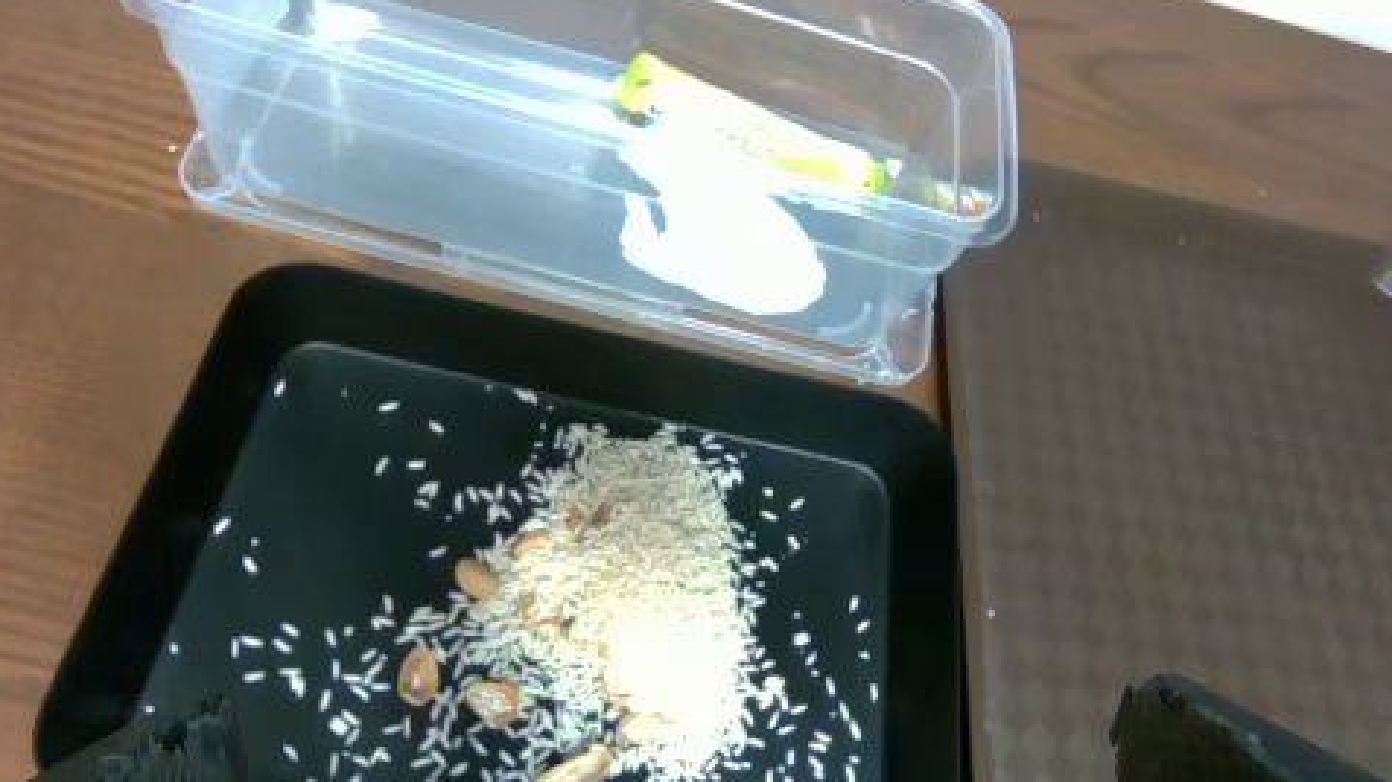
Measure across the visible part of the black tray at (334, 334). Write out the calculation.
Physical size ~ 28.2 cm
Edges: (133, 517), (955, 705)
Size in pixels = sqrt((955 - 133)**2 + (705 - 517)**2) = 843 px
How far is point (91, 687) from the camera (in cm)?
28.0
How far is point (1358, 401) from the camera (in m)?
0.471
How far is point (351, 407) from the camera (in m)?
0.361
